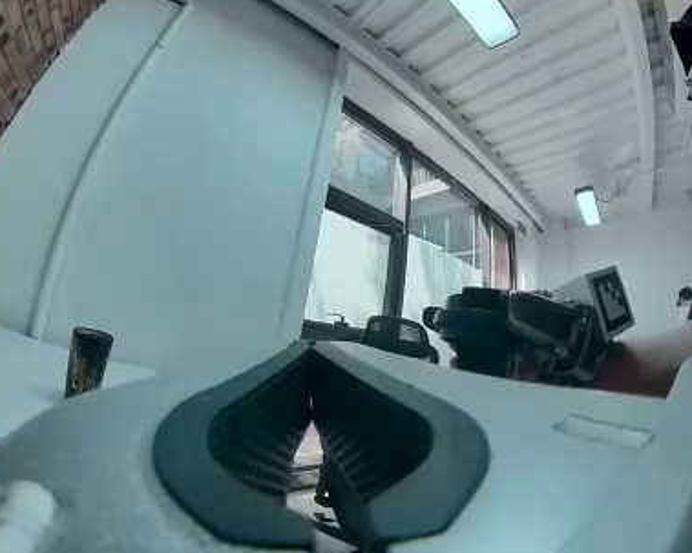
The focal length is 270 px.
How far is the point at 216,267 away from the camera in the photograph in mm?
987

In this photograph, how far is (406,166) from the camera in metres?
2.220

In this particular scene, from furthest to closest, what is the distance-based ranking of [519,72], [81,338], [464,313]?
[519,72], [81,338], [464,313]

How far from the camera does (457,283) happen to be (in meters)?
2.792

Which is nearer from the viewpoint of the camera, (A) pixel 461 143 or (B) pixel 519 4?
(B) pixel 519 4

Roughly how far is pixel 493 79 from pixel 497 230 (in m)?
2.195

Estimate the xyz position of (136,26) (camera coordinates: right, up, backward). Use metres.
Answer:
(-0.895, 1.042, -0.654)

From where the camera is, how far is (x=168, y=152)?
2.753 ft

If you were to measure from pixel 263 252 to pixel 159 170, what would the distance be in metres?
0.533

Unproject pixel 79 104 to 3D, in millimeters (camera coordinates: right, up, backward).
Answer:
(-968, 576, -589)

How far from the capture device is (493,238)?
11.353 feet

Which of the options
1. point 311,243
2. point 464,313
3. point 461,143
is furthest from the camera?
point 461,143

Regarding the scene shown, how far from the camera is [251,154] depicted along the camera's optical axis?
1062 millimetres

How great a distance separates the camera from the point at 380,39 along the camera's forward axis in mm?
1510

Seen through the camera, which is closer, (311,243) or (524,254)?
(311,243)

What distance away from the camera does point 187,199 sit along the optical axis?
902 millimetres

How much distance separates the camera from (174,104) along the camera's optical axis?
2.721 ft

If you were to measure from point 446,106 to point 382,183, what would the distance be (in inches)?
35.45

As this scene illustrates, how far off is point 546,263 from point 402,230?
300.0 cm

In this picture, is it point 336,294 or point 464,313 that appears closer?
point 464,313

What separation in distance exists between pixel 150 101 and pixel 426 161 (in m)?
2.320

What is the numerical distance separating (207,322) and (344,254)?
1058 millimetres

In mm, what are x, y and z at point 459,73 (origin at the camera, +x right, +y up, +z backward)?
(960, 1529, -1752)
